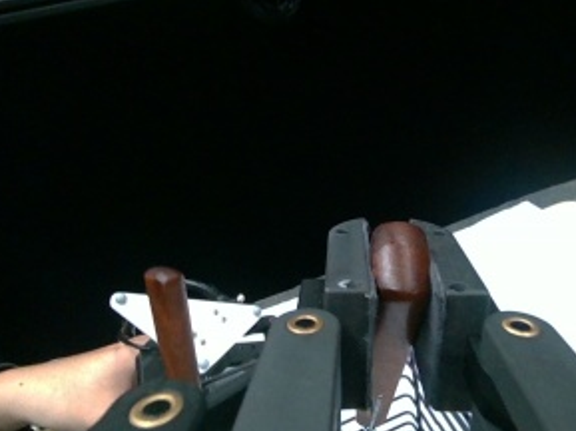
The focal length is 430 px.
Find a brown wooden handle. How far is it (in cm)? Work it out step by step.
Pixel: (164, 278)
Edges: (156, 329), (189, 324)
Size in the image = √((189 - 156)² + (329 - 324)²) = 33 px
True size ≈ 1.4 cm
Depth = focal length · true size / size in the image = 430 · 1.4 / 33 = 18.2 cm
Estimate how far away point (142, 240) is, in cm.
97.3
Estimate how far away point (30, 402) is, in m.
0.317
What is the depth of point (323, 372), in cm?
5.9
